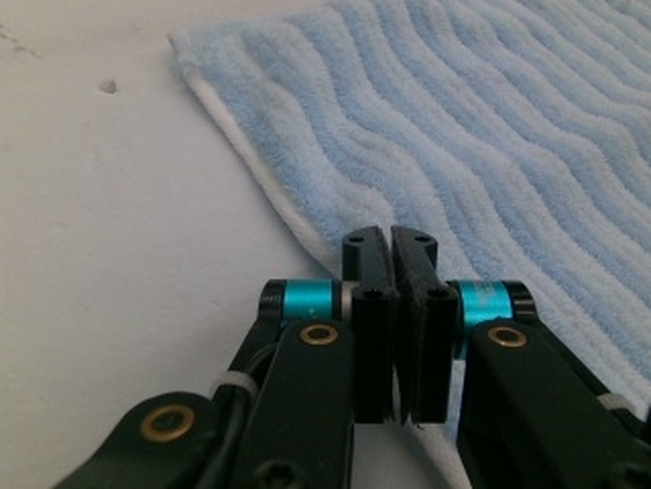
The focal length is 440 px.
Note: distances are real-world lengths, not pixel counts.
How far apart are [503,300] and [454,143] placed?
0.095 meters

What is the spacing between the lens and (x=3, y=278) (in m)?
0.109

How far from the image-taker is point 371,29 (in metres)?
0.195

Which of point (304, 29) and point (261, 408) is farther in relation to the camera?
point (304, 29)

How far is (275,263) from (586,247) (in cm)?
10.2

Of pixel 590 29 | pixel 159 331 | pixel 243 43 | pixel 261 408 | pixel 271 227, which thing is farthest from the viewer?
pixel 590 29

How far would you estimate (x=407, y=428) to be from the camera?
0.278 ft

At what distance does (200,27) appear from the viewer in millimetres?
175

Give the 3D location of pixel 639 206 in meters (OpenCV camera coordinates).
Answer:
(0.116, -0.014, 0.157)

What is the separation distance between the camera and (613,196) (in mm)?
158

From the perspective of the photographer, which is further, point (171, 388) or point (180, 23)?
point (180, 23)

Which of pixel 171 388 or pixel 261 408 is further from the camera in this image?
pixel 171 388

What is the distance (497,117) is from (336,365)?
147 mm

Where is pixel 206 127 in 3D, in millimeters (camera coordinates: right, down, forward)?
(-39, -39, 147)

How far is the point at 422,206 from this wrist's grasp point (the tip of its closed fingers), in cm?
3.8

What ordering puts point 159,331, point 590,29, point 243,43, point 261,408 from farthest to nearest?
point 590,29 > point 243,43 > point 159,331 > point 261,408

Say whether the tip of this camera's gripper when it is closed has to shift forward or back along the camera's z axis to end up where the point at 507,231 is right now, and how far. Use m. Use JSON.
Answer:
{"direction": "forward", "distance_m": 0.028}

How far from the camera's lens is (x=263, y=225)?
12.8cm

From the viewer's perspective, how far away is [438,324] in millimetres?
76

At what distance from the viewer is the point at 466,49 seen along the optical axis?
199 mm

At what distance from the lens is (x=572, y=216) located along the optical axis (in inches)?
5.84

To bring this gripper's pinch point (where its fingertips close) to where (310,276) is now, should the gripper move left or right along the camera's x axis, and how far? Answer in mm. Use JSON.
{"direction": "left", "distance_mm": 18}

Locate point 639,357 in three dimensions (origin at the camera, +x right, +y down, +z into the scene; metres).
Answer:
(0.089, 0.032, 0.120)

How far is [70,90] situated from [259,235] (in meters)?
0.084

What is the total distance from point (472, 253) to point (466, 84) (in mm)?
89

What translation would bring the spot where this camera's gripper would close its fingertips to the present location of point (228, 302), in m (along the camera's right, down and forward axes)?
(-0.039, 0.008, 0.001)

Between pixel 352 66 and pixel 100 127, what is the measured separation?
3.81 inches
